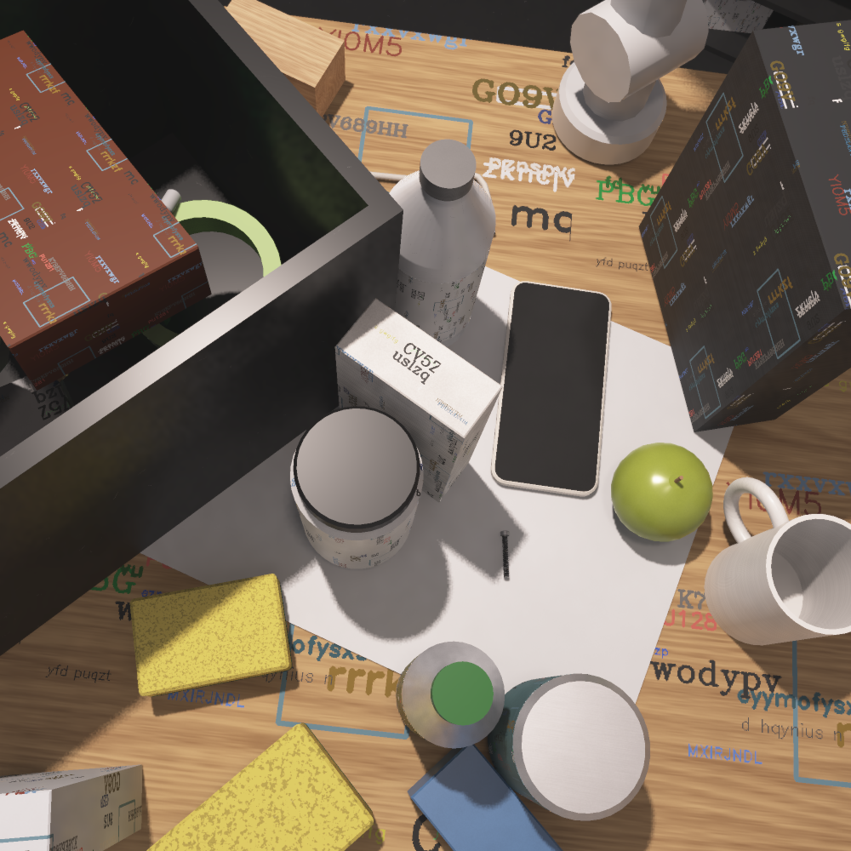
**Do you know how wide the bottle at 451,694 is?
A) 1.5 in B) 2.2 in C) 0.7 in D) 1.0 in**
B) 2.2 in

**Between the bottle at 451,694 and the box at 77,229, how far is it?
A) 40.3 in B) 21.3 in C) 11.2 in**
C) 11.2 in

